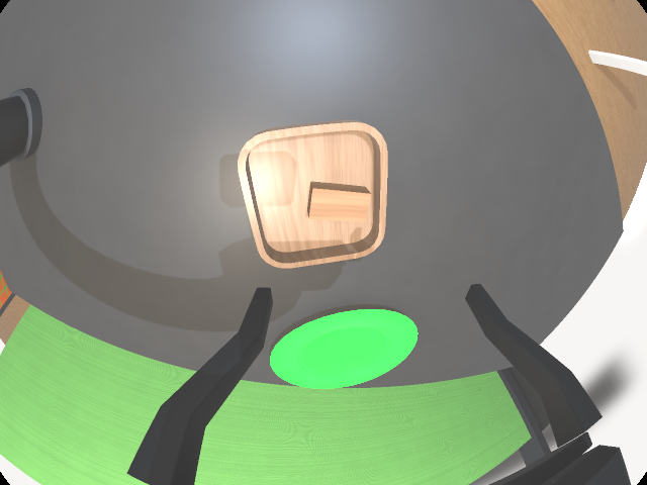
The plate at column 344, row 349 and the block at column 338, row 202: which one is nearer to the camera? The block.
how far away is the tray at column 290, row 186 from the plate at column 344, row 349 Roughly 0.285 m.
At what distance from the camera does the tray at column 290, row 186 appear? Roughly 0.222 m.
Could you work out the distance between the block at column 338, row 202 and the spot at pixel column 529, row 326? Roughly 0.760 m.
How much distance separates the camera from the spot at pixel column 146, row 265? Roughly 0.247 m.
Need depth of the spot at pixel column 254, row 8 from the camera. Roughly 0.131 m.
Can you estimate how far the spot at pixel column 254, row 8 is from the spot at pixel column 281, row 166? Roughly 0.148 m.
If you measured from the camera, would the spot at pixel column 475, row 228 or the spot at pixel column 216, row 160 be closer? The spot at pixel column 216, row 160.
